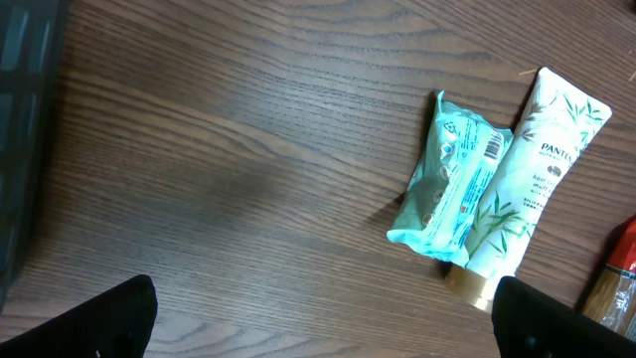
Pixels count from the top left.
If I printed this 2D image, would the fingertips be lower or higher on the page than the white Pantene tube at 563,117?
In the 2D image, the fingertips appear lower than the white Pantene tube at 563,117.
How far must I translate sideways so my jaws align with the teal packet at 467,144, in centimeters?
The off-center distance of the teal packet at 467,144 from the gripper centerline is 11.3 cm to the right.
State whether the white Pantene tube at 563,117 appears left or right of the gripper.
The lateral correction needed for the white Pantene tube at 563,117 is to the right.
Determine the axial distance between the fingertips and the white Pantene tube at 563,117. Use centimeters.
Measured along the approach axis, the fingertips are short of the white Pantene tube at 563,117 by 20.1 cm.
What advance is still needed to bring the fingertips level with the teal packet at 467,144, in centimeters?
Looking down the gripper's axis, the fingertips are behind the teal packet at 467,144 by 16.2 cm.
